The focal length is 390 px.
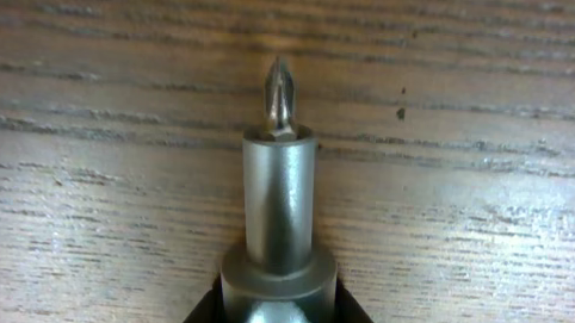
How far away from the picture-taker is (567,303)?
0.096 meters

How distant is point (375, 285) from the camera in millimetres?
94

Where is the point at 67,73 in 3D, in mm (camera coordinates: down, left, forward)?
(-16, 40, 70)

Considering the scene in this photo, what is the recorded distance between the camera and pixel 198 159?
7.8 cm

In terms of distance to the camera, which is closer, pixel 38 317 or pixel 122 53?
pixel 122 53

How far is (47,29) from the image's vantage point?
6.6 cm

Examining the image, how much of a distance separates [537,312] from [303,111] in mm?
82

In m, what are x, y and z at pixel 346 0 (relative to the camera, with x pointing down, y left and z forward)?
(-0.026, -0.010, 0.064)

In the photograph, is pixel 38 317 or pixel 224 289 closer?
pixel 224 289

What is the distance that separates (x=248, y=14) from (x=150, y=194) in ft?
0.140

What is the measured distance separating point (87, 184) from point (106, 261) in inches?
0.86

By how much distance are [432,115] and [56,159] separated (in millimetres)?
75

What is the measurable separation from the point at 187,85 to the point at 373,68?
0.110 feet

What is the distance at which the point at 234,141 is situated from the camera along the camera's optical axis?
0.250 ft

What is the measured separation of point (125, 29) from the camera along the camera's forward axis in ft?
0.217

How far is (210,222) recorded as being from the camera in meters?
0.085

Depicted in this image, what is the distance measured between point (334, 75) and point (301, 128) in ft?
0.037

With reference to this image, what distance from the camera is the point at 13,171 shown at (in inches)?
3.14

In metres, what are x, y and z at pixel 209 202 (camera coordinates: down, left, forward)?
(0.009, 0.017, 0.083)

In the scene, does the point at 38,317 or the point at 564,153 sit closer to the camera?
the point at 564,153

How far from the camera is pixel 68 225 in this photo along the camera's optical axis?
0.086 meters
